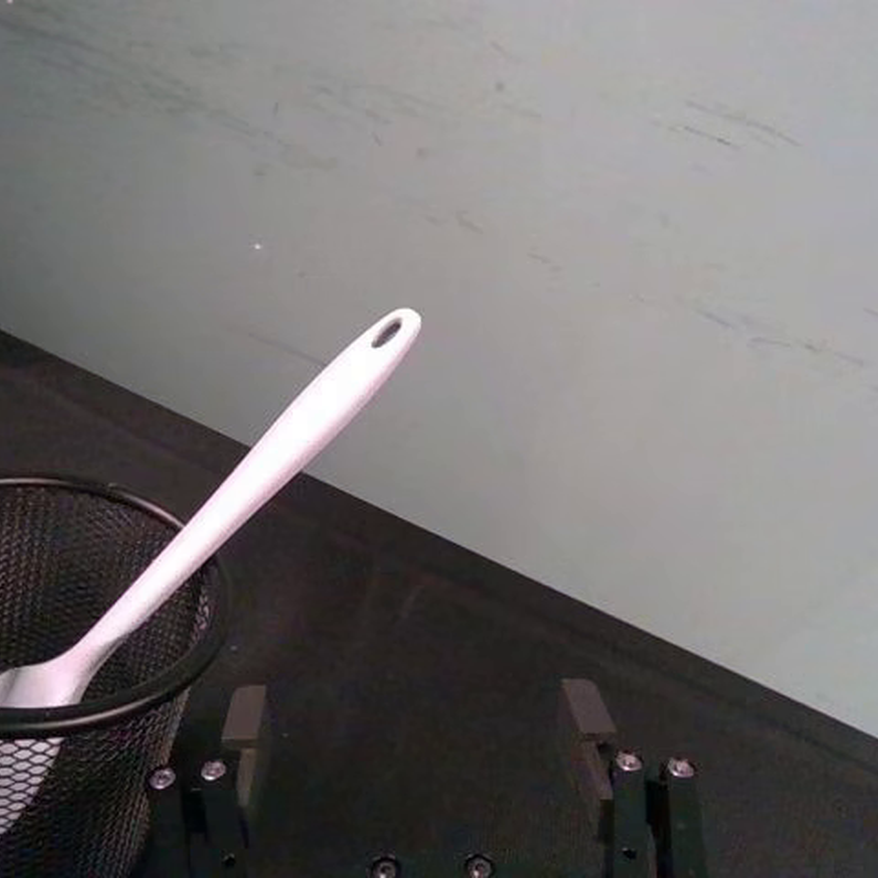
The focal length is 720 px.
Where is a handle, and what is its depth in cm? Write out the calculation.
Location: (352, 379)
Endpoints: (87, 661), (415, 311)
Apparent size = sqrt((415 - 87)**2 + (661 - 311)**2) = 480 px
Real size ~ 12.7 cm
Distance = focal length * real size / apparent size = 720 * 12.7 / 480 = 19.1 cm
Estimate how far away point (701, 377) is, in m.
0.651
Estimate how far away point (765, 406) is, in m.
0.644
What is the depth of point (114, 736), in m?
0.154
